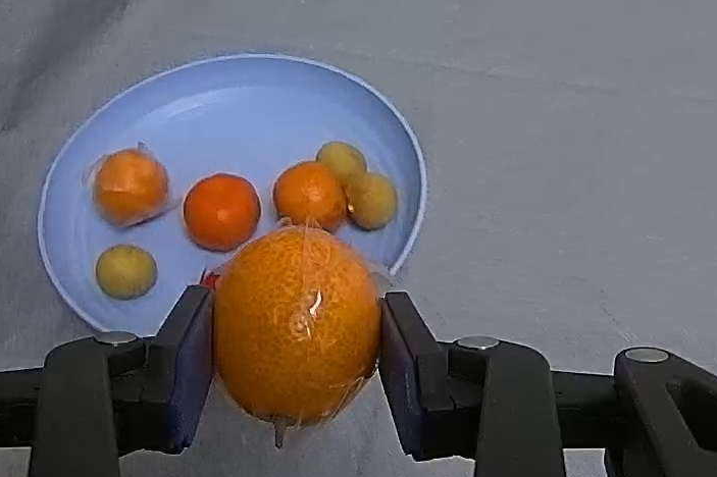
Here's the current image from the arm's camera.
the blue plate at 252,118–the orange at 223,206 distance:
79 millimeters
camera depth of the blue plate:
431 millimeters
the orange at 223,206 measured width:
38 millimeters
